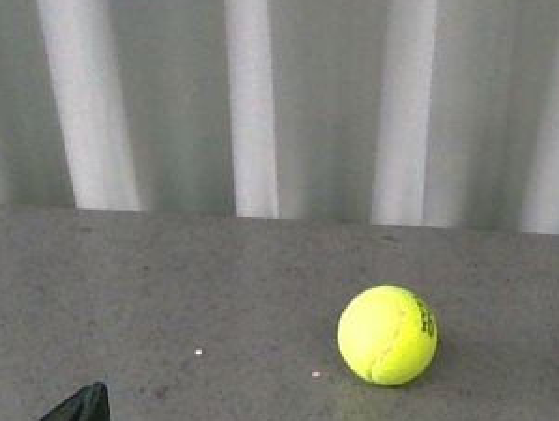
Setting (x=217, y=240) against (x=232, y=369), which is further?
(x=217, y=240)

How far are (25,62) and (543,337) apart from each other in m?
0.508

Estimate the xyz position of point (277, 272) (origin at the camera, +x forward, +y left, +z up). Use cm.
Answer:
(63.4, 0.1, -5.3)

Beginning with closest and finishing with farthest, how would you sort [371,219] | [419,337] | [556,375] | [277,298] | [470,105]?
[419,337]
[556,375]
[277,298]
[470,105]
[371,219]

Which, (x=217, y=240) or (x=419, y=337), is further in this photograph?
(x=217, y=240)

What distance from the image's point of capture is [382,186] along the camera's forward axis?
0.704 meters

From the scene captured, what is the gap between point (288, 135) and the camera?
2.217 feet

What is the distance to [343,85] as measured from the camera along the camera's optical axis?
26.35 inches

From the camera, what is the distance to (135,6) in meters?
0.647

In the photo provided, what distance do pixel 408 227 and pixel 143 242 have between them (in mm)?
245

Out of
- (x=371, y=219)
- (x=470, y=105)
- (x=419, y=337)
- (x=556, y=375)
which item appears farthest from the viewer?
(x=371, y=219)

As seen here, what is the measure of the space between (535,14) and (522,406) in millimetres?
330

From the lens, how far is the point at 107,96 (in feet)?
2.209

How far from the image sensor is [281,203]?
707 millimetres

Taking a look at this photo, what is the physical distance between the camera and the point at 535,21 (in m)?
0.623

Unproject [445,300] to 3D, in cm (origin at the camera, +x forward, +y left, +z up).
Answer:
(59.9, -13.6, -7.4)

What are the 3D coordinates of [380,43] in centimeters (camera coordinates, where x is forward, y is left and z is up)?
(64.1, -8.7, 14.1)

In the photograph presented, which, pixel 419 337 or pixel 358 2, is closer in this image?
pixel 419 337

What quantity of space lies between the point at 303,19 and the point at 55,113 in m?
0.249

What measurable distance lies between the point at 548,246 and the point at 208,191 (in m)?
0.330

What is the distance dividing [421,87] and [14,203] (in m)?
0.416

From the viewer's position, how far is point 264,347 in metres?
0.542

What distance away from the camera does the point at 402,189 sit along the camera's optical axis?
27.31 inches
